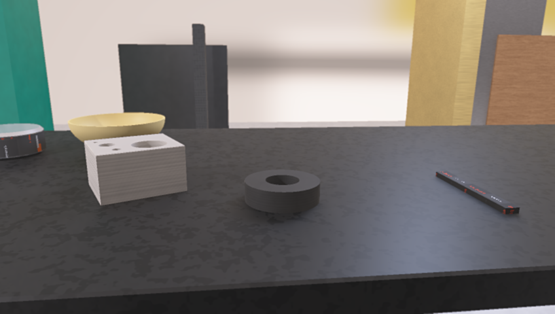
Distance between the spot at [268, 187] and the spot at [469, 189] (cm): 20.0
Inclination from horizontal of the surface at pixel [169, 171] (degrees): 90
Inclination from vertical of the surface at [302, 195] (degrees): 0
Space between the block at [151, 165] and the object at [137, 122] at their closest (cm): 8.9
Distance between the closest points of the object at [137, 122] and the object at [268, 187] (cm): 20.8
